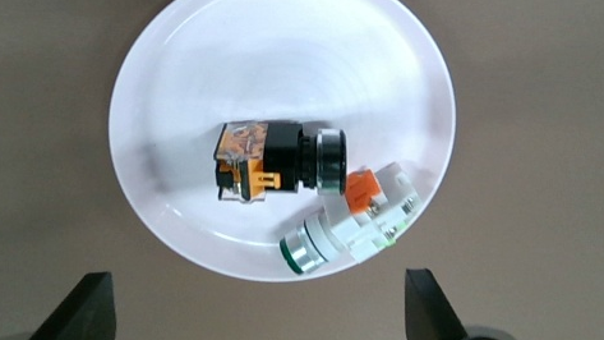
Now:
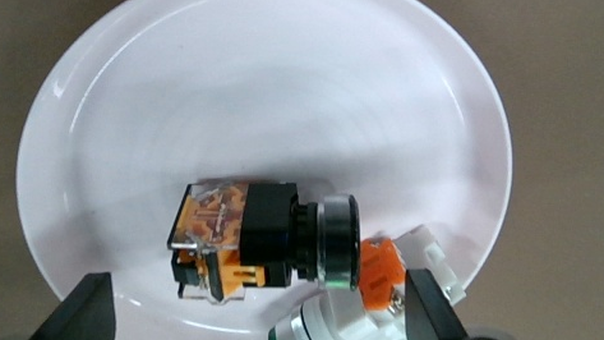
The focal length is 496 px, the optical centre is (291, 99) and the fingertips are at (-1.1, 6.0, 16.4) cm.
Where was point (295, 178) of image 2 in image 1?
[301, 120]
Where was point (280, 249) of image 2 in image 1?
[291, 160]
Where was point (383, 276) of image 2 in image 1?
[364, 192]
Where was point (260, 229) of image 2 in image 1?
[277, 148]
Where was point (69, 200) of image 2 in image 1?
[138, 135]
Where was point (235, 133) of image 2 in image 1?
[259, 86]
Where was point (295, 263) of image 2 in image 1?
[301, 172]
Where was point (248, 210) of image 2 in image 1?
[268, 136]
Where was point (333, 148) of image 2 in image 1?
[329, 101]
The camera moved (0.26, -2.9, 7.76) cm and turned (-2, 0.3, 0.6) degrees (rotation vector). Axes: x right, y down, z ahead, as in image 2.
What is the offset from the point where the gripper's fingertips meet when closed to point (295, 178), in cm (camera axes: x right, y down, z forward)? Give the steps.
Match in image 1: (301, 120)
Lens distortion: small
Corrected for the turn = (301, 120) rotated by (2, -0.3, -0.6) degrees = (299, 103)
Parallax in y = 103 - 178 = -75 px
Pixels from centre = 103 - 99 = 4 px
Depth = (focal length * move down - pixels from centre * move ahead) / parallax = (496 * (-2.9) - 4 * 7.76) / (-75) = (-1438.4 - 31.04) / (-75) = -1469.44 / (-75) = 19.6 cm
Right of the camera = (x - centre x) * depth / focal length = (295 - 291) * 19.6 / 496 = 0.2 cm
Down from the camera = (y - centre y) * depth / focal length = (178 - 99) * 19.6 / 496 = 3.1 cm
From the fingertips = (right, down, depth) - fingertips = (0.2, 3.1, 19.6) - (-1.1, 6.0, 16.4) = (1.3, -2.9, 3.2) cm
Would closing now pinch that exact spot? no
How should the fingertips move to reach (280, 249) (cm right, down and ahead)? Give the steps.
Match in image 1: (291, 160)
Lens distortion: small
Corrected for the turn = (291, 160) rotated by (2, -0.3, -0.6) degrees = (289, 143)
Parallax in y = 143 - 249 = -106 px
Pixels from centre = 143 - 99 = 44 px
Depth = (focal length * move down - pixels from centre * move ahead) / parallax = (496 * (-2.9) - 44 * 7.76) / (-106) = (-1438.4 - 341.44) / (-106) = -1779.84 / (-106) = 16.8 cm
Right of the camera = (x - centre x) * depth / focal length = (280 - 291) * 16.8 / 496 = -0.4 cm
Down from the camera = (y - centre y) * depth / focal length = (249 - 99) * 16.8 / 496 = 5.1 cm
From the fingertips = (right, down, depth) - fingertips = (-0.4, 5.1, 16.8) - (-1.1, 6.0, 16.4) = (0.7, -0.9, 0.4) cm
Would closing now pinch that exact spot? maybe
